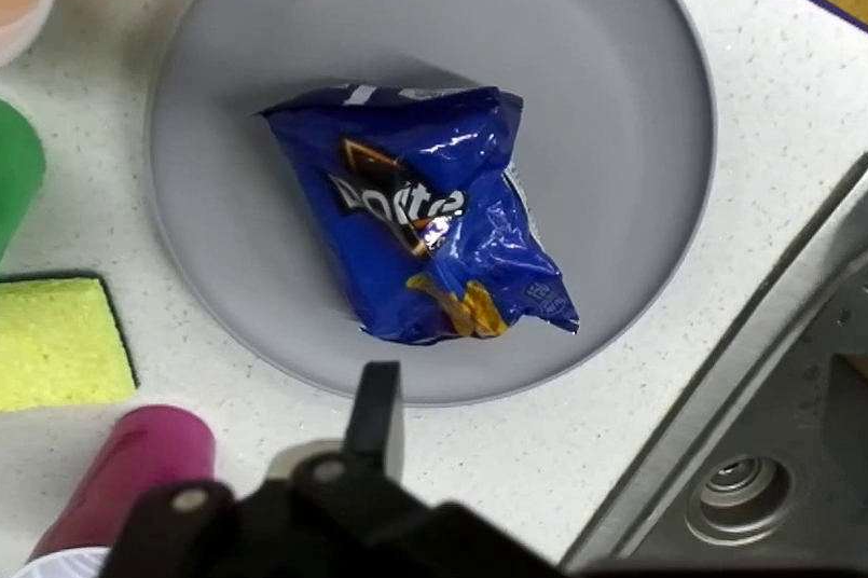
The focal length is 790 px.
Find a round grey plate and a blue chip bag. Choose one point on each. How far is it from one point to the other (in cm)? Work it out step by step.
Round grey plate: at (528, 9), depth ≈ 34.6 cm
Blue chip bag: at (399, 151), depth ≈ 31.1 cm
Gap across the image ≈ 8.8 cm
Depth gap = 34.6 - 31.1 = 3.5 cm
Straight-line distance = sqrt(gap across the image^2 + depth gap^2) = sqrt(8.8^2 + 3.5^2) = 9.5 cm
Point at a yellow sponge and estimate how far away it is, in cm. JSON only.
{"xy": [50, 359], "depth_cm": 39.3}
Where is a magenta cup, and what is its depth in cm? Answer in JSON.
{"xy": [160, 445], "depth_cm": 40.8}
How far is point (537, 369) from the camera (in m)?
0.436
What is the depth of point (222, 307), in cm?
39.6
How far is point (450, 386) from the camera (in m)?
0.438
